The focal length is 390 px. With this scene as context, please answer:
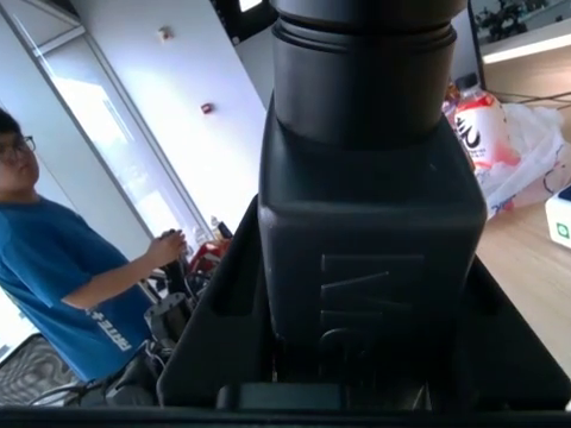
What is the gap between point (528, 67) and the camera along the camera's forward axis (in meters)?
0.882

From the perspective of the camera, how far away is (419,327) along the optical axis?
0.072m

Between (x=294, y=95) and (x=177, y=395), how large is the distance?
0.054 meters

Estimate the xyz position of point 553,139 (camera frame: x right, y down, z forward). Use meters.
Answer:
(0.369, -0.103, 0.504)

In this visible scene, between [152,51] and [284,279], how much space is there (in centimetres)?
404.5

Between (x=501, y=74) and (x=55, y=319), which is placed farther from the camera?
(x=55, y=319)

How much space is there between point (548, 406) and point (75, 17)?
169.32 inches

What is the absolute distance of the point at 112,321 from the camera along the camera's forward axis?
1184 mm

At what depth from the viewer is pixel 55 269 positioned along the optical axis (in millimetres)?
1062

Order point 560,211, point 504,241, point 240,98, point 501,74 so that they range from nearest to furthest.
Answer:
point 560,211 < point 504,241 < point 501,74 < point 240,98

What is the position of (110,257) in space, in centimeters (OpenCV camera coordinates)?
(-54.5, 13.6, 124.9)

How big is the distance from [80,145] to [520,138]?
3252 millimetres

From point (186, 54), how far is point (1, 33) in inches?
52.69

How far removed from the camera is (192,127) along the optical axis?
3810 millimetres

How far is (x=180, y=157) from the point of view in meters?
3.897

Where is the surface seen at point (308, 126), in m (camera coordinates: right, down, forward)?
(0.004, -0.015, 0.067)

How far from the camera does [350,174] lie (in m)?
0.063

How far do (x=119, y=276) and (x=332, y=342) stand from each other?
48.08 inches

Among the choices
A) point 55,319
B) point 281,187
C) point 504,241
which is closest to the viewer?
point 281,187

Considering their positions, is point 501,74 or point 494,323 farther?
point 501,74

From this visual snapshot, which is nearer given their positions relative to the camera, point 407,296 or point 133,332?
point 407,296

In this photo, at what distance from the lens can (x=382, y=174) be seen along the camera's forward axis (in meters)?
0.063

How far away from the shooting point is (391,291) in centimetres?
6.6
